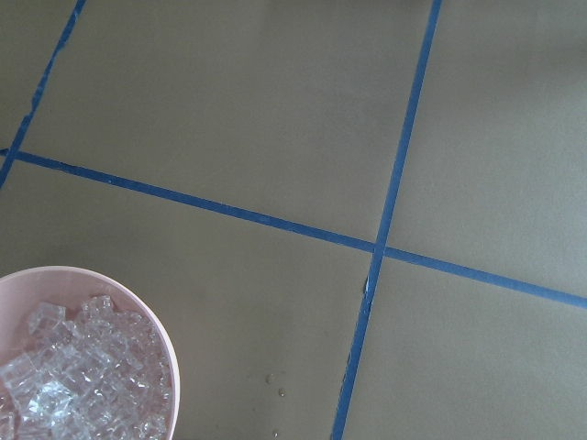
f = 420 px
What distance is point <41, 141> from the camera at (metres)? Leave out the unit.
0.457
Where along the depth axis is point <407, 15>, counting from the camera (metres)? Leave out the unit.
0.492
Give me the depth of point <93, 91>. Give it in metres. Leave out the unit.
0.471
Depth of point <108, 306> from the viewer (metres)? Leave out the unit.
0.382
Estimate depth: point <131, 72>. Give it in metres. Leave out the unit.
0.476
